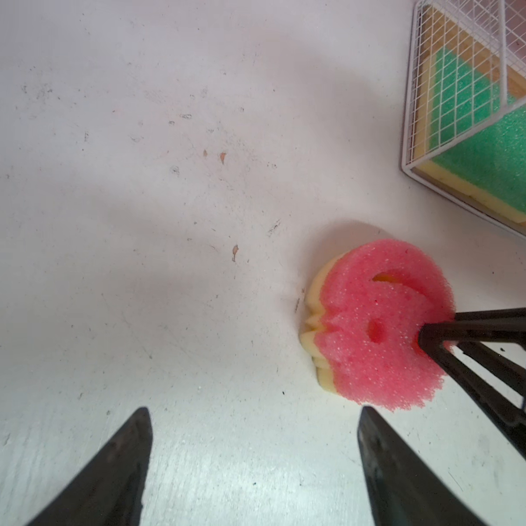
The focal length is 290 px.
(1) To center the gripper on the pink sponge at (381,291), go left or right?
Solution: Right
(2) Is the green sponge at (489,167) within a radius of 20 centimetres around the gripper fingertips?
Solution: Nope
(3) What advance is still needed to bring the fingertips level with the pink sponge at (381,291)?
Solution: Roughly 9.8 centimetres
